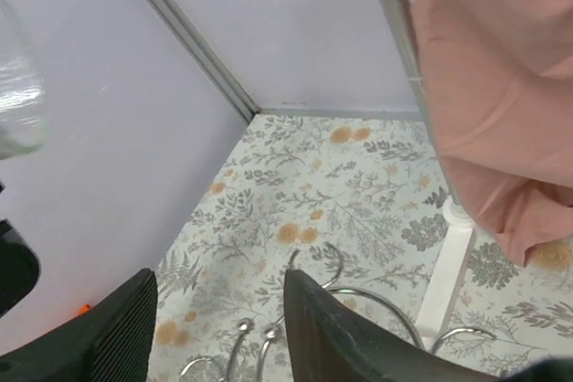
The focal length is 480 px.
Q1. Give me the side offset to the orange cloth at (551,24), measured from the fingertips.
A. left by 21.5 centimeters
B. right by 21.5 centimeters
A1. B. right by 21.5 centimeters

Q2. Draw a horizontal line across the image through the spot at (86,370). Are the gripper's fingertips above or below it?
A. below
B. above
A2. B. above

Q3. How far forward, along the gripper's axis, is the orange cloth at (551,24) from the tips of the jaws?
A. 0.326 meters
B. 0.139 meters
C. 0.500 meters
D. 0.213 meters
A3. D. 0.213 meters

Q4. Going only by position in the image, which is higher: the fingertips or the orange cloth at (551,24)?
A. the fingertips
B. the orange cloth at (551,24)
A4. B. the orange cloth at (551,24)

